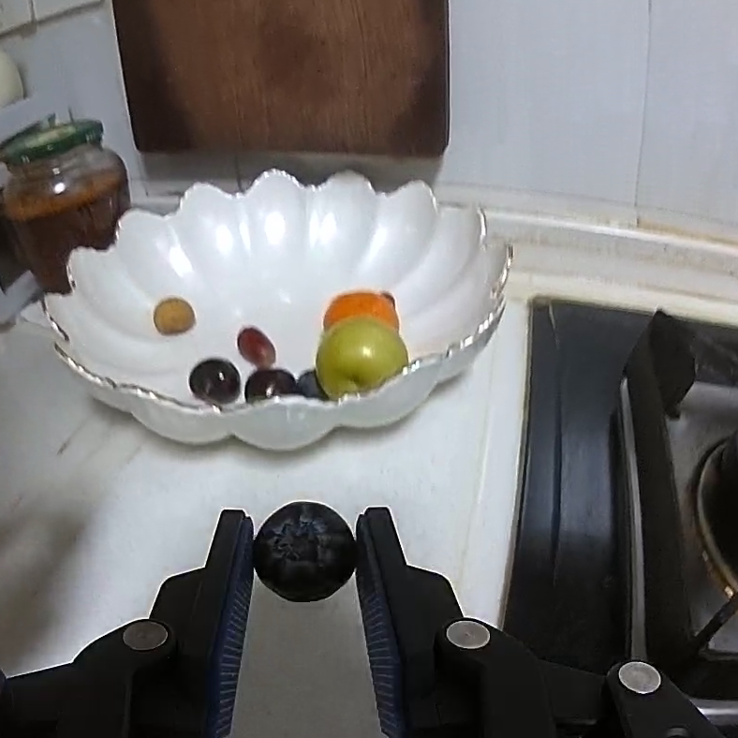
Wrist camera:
1. Under the convention that brightness falls off with distance from the lens in a depth image, which object shows up more dimly, the dark blueberry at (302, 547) or the green-lidded jar?
The green-lidded jar.
2. For an observer opposite the camera and looking at it, does the dark blueberry appear to the left of the green-lidded jar?
Yes.
3. If the green-lidded jar were shoved to the right across the picture, would it head toward the middle or the edge?
The middle.
4. If a photographer sorted just the green-lidded jar and the dark blueberry into near and far layers, would the green-lidded jar go in the background or the foreground?
The background.
